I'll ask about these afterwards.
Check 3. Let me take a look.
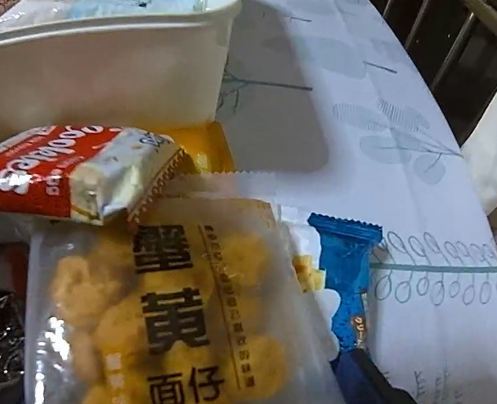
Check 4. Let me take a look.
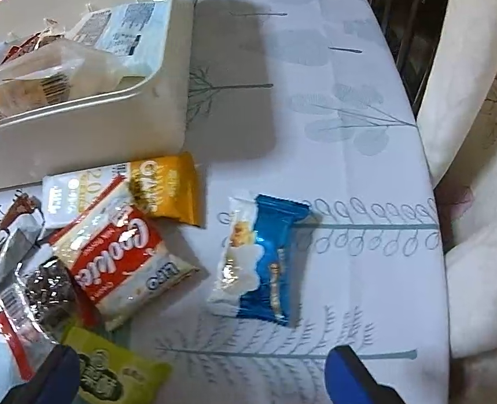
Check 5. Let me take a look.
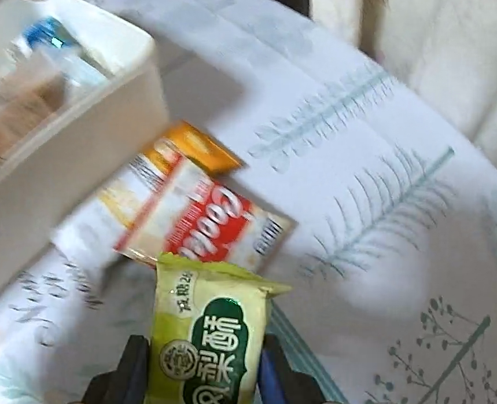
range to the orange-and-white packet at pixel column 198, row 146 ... 237 millimeters
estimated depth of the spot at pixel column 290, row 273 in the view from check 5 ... 214 millimeters
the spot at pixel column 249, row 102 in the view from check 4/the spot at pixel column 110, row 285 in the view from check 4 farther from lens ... The spot at pixel column 249, row 102 in the view from check 4
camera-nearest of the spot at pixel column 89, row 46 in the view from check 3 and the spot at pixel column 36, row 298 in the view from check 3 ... The spot at pixel column 36, row 298 in the view from check 3
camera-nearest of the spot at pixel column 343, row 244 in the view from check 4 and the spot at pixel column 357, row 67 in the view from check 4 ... The spot at pixel column 343, row 244 in the view from check 4
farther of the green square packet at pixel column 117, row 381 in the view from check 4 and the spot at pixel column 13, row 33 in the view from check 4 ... The spot at pixel column 13, row 33 in the view from check 4
